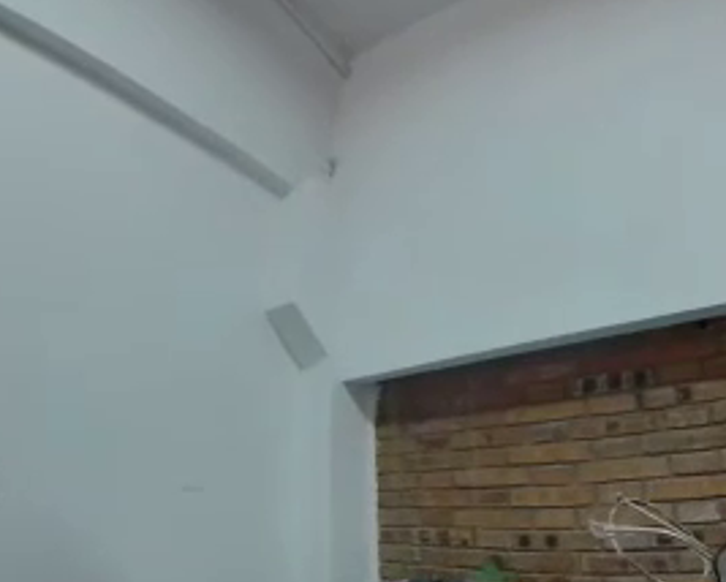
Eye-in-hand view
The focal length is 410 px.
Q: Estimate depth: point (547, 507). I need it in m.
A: about 0.905 m
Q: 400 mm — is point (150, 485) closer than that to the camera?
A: nope
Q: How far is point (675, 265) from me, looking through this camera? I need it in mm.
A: about 816 mm
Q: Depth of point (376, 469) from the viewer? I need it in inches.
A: about 51.4 in
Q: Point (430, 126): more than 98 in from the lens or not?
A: nope
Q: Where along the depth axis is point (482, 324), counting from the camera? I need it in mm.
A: about 1086 mm
